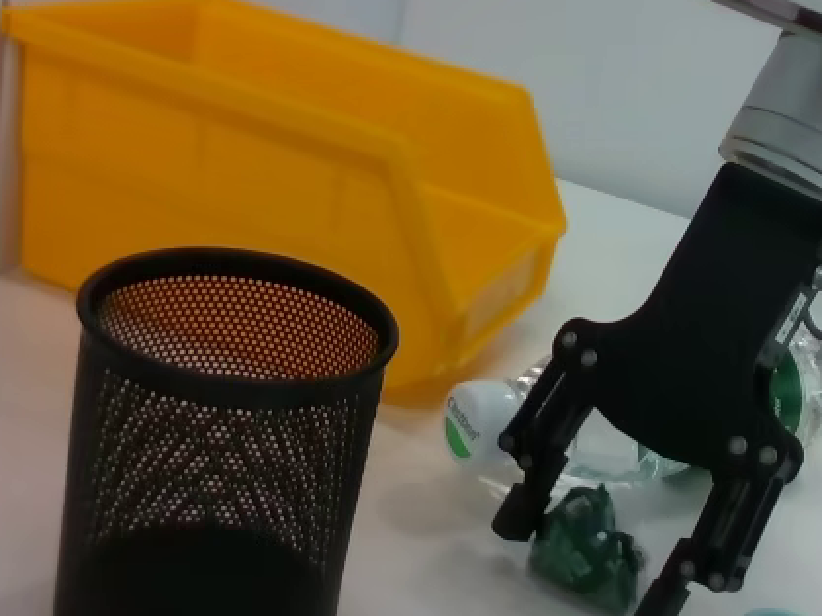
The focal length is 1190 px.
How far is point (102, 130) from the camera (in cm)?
48.9
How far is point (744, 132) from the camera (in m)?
0.365
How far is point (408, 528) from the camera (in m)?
0.422
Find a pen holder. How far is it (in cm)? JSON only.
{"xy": [216, 480], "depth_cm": 29.8}
